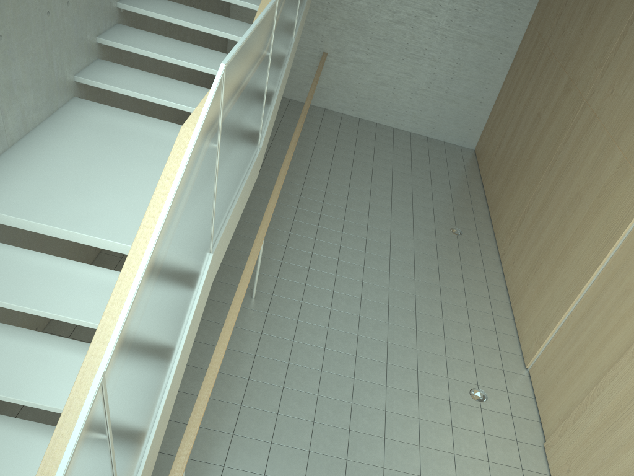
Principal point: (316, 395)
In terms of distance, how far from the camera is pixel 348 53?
8.86 m

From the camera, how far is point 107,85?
4182 millimetres

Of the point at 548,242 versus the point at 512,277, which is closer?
the point at 548,242

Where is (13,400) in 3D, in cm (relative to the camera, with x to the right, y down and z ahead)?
(-151, 3, 263)

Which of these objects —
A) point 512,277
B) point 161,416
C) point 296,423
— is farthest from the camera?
point 512,277

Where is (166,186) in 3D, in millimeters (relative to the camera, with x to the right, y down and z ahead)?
(-679, -940, 2371)

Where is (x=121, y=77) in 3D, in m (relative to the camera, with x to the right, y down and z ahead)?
(-1.61, -2.61, 4.33)

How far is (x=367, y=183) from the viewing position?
7.89 metres

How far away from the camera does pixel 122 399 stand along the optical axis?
2003 millimetres

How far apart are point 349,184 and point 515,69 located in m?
3.51

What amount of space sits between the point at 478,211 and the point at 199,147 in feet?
22.1

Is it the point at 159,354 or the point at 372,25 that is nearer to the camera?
the point at 159,354

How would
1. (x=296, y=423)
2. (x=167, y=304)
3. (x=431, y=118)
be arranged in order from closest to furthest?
(x=167, y=304) < (x=296, y=423) < (x=431, y=118)

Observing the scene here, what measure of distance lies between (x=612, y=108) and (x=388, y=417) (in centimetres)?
377

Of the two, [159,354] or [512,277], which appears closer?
[159,354]

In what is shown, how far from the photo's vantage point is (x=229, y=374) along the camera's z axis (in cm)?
476

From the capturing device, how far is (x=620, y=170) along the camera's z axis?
4777 mm

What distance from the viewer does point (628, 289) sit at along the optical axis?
4313 mm

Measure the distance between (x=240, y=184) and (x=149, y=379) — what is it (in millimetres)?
1943

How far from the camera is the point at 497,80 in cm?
890

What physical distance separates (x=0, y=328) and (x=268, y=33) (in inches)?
97.5

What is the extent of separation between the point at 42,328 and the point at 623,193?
525 centimetres

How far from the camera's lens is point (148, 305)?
2.06 meters
